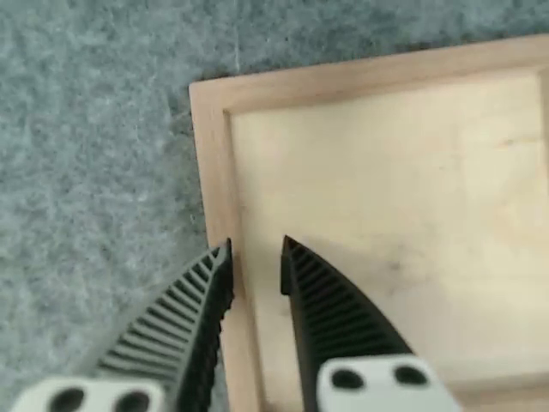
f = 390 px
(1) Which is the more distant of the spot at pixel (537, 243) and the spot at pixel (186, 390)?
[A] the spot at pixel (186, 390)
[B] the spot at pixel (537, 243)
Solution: [B] the spot at pixel (537, 243)
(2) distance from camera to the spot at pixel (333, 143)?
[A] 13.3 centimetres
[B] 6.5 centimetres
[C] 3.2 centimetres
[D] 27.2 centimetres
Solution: [A] 13.3 centimetres
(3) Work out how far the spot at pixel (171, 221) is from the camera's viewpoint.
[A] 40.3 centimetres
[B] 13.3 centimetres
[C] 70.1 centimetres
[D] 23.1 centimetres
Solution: [B] 13.3 centimetres
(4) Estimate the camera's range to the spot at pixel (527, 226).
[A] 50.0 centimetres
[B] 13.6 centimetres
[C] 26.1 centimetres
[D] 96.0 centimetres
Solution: [B] 13.6 centimetres
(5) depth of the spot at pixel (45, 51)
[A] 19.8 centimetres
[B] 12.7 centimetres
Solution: [B] 12.7 centimetres
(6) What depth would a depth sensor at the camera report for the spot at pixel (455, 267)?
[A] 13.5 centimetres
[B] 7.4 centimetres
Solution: [A] 13.5 centimetres
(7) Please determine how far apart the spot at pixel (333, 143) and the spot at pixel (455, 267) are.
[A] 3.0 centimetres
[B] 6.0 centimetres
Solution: [B] 6.0 centimetres
